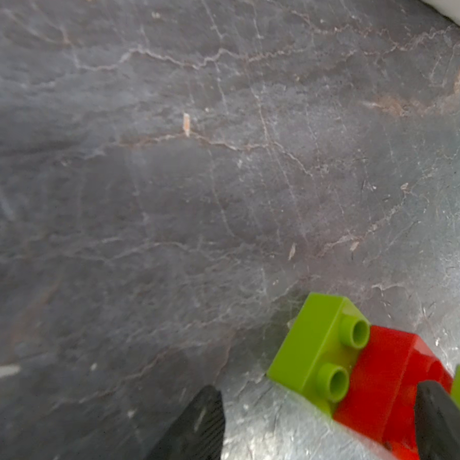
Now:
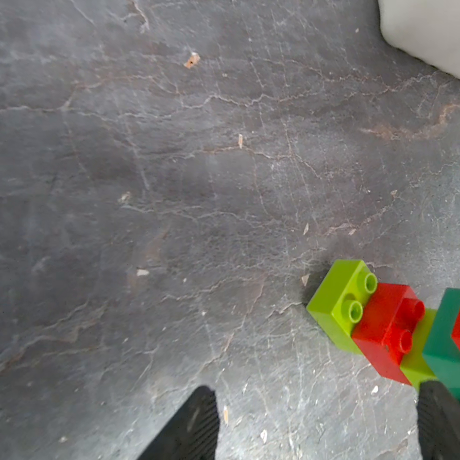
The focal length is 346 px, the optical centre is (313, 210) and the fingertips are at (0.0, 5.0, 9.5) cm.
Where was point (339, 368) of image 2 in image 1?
[341, 437]
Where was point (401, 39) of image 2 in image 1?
out of view
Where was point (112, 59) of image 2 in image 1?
out of view
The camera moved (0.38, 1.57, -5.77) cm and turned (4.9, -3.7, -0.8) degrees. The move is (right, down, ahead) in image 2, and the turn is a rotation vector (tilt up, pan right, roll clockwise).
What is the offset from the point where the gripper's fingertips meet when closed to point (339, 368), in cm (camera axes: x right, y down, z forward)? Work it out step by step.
Same point in image 1: (341, 437)
Lens distortion: small
Corrected for the turn = (341, 437) rotated by (-4.9, 3.7, 0.8) degrees = (363, 484)
Parallax in y = 484 - 368 = 116 px
Pixels from centre = 484 - 210 = 274 px
Depth = (focal length * move down - pixels from centre * move ahead) / parallax = (346 * 1.57 - 274 * (-5.77)) / 116 = (543.22 - (-1580.98)) / 116 = 2124.2 / 116 = 18.3 cm
Right of the camera ≈ 1.4 cm
Down from the camera ≈ 7.8 cm
From the fingertips = (right, down, depth) - fingertips = (1.4, 7.8, 18.3) - (0.0, 5.0, 9.5) = (1.4, 2.8, 8.8) cm
Between the fingers? no
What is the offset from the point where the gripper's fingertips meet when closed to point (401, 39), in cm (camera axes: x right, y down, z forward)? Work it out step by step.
Same point in image 1: out of view, so can't triangulate
Depth ≈ 23.7 cm
Right of the camera ≈ 6.0 cm
Down from the camera ≈ -11.0 cm
From the fingertips = (right, down, depth) - fingertips = (6.0, -11.0, 23.7) - (0.0, 5.0, 9.5) = (6.0, -16.0, 14.2) cm
Between the fingers? no
